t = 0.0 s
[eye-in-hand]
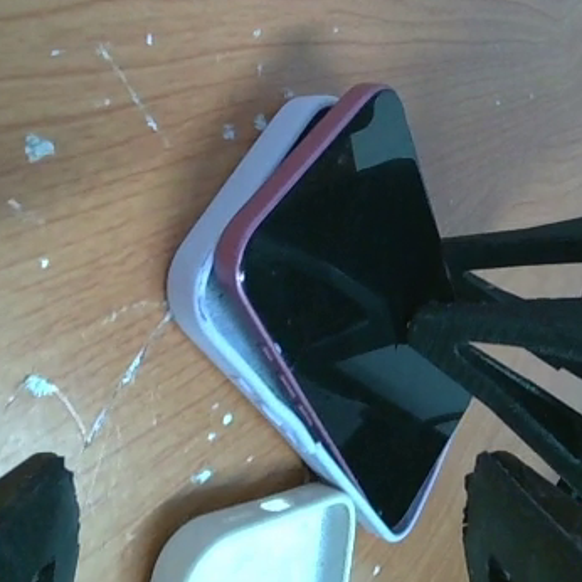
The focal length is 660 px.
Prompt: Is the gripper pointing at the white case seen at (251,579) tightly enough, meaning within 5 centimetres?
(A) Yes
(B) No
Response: B

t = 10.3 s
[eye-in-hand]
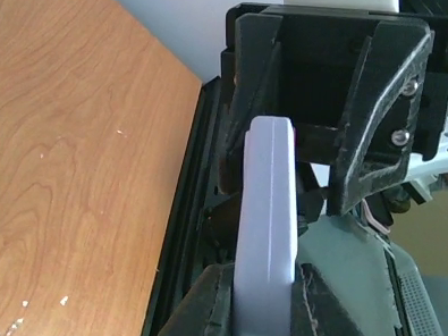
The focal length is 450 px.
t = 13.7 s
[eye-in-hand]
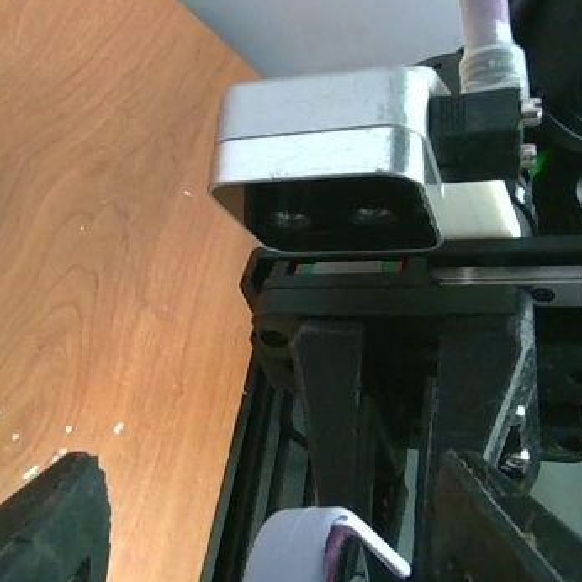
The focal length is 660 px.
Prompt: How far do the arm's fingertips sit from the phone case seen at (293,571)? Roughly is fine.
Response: 1 centimetre

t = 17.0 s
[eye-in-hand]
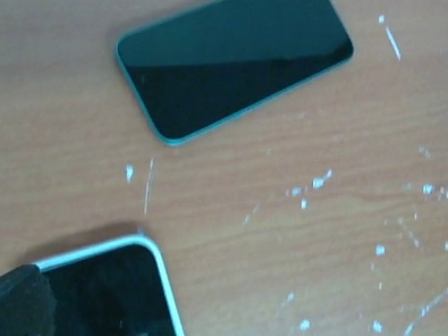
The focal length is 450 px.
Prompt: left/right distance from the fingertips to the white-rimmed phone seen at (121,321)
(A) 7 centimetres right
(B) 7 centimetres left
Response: B

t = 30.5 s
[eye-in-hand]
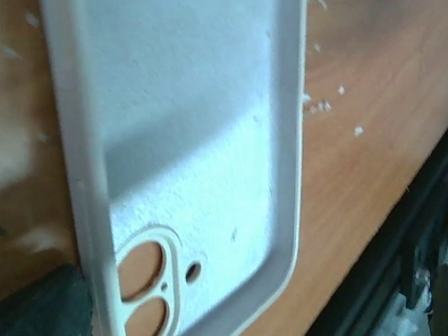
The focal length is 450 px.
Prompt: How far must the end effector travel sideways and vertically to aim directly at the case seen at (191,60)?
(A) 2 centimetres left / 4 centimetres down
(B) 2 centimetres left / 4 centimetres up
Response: B

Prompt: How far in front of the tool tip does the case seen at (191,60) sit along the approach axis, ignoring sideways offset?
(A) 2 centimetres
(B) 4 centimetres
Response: B

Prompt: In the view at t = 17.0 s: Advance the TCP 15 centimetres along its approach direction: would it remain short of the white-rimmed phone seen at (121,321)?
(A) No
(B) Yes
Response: A

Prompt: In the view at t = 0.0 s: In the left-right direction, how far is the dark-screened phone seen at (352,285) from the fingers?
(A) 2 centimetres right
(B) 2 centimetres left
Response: A

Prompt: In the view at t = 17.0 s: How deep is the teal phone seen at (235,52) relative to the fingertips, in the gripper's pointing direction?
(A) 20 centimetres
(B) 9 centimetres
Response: A

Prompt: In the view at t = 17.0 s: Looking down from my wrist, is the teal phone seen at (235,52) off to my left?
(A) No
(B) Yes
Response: B

